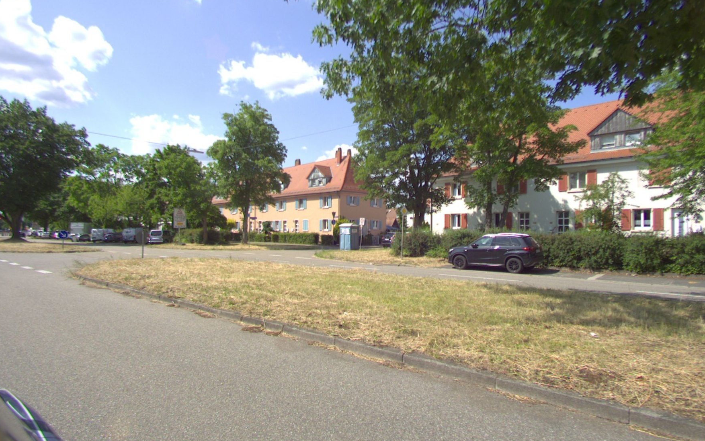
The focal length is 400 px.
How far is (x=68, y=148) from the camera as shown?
46.9 meters

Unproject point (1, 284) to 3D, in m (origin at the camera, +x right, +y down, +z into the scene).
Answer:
(-11.05, 1.95, 12.55)

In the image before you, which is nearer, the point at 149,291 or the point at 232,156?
the point at 149,291

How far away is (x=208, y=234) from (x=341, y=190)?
15.7 meters

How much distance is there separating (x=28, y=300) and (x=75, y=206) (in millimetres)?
75701

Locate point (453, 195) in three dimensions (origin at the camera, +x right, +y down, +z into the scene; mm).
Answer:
(9156, -2208, 36234)

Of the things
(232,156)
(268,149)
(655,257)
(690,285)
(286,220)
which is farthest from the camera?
(286,220)

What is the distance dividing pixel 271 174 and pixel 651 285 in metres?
29.4

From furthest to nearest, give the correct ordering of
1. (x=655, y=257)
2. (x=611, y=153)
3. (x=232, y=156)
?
(x=232, y=156)
(x=611, y=153)
(x=655, y=257)

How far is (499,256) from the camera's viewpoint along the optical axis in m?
17.3

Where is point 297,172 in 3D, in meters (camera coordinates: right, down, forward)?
(-8.21, -7.03, 59.93)

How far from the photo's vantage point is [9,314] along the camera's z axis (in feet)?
25.5

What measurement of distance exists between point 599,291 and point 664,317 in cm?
711

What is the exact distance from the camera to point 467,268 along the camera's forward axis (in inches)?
721

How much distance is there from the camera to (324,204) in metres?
49.6

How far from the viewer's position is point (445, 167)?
2835 centimetres

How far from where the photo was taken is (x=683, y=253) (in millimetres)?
15081

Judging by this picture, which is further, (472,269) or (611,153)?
(611,153)

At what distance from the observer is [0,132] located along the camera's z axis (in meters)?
42.9

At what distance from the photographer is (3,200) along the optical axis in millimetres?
44270

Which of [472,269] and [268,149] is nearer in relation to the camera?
[472,269]

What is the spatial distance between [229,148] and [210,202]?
25.8ft

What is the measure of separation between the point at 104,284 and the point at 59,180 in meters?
47.4
